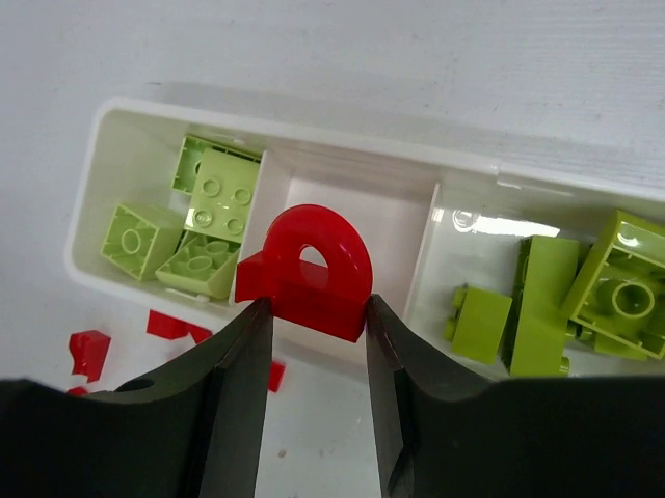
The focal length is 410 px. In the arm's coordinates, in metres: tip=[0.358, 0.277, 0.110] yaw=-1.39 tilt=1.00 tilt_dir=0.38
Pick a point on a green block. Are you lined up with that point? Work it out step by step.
Green block: pixel (141, 239)
Going straight down, the gripper lands at: (320, 305)
Error right in the picture ~ -0.110 m
Error up in the picture ~ 0.033 m
Picture right, in the arm's axes = (cos(yaw), sin(yaw)) = (cos(-1.39), sin(-1.39)) = (0.180, -0.984)
Picture up, in the arm's axes = (-sin(yaw), cos(yaw)) = (0.984, 0.180)
Move = error right * picture right + error up * picture up = -0.110 * (0.180, -0.984) + 0.033 * (0.984, 0.180) = (0.013, 0.114) m
Goal = tip + move = (0.358, 0.277) + (0.013, 0.114) = (0.371, 0.391) m
Length of the move = sqrt(0.013**2 + 0.114**2) = 0.115 m
Lined up (within 0.02 m)? 0.115 >= 0.02, so no
